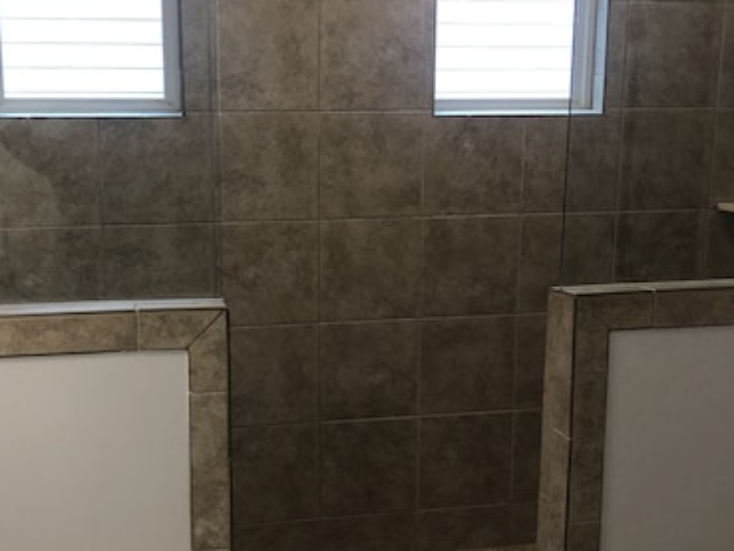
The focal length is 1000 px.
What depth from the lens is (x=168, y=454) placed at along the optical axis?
1.89 m

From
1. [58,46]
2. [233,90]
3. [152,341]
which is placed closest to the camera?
[152,341]

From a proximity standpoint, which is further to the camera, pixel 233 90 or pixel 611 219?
pixel 233 90

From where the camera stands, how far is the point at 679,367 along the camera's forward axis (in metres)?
2.17

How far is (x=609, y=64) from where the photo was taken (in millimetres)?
2344

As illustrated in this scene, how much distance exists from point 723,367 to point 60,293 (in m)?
1.40

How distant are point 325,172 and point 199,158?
3.20 feet

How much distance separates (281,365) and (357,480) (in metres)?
0.48

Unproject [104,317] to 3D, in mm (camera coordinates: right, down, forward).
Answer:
(-489, 78, 1827)

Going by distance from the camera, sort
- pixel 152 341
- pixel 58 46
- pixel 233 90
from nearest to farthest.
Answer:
pixel 152 341, pixel 58 46, pixel 233 90

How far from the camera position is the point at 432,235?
125 inches

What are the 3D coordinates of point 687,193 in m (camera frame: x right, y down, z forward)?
(0.73, -0.19, 2.34)

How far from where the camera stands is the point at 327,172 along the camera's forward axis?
3052 millimetres

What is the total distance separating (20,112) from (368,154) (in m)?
1.27

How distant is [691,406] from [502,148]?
4.04 feet

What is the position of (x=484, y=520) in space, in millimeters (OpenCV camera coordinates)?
(398, 834, 3413)

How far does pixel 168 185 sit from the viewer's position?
205 centimetres

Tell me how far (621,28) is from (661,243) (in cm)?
49

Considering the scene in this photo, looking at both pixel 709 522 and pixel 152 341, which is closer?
pixel 152 341

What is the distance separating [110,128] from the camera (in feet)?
6.75

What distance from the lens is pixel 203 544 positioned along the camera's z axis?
193cm

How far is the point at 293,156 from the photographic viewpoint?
301cm

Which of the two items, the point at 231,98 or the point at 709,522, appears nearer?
the point at 709,522
